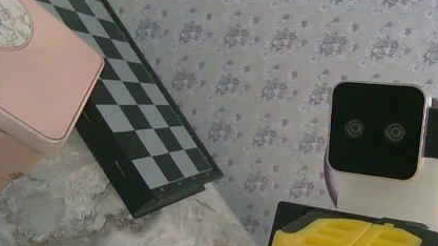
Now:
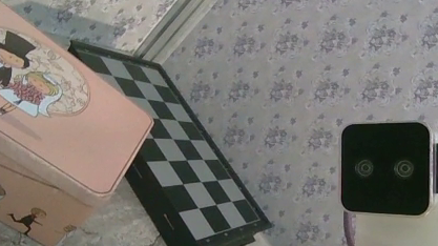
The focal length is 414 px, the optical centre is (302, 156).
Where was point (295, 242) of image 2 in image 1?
[243, 191]
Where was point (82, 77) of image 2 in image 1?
[22, 5]
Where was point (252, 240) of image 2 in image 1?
[202, 189]
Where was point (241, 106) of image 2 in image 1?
[192, 49]
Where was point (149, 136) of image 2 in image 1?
[98, 77]
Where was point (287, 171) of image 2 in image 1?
[238, 120]
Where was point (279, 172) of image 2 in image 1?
[230, 121]
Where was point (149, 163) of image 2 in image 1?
[98, 106]
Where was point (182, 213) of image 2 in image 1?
[135, 161]
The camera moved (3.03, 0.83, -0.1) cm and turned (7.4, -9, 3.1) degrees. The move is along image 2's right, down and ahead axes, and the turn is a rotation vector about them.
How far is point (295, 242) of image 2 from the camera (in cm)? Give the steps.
In image 1: (243, 191)
Lens distortion: small
Corrected for the turn = (243, 191) rotated by (-7.4, 9, -3.1) degrees = (311, 247)
Parallax in x = 311 - 295 = 16 px
Pixels from centre = 311 - 302 = 9 px
Depth = (focal length × move right - pixels from centre × move ahead) / parallax = (414 × 3.03 - 9 × (-0.1)) / 16 = (1254.42 - (-0.9)) / 16 = 1255.32 / 16 = 78.5 cm
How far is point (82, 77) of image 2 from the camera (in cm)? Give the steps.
In image 1: (22, 5)
Lens distortion: too large to triangulate
Estimated depth ≈ 45.8 cm
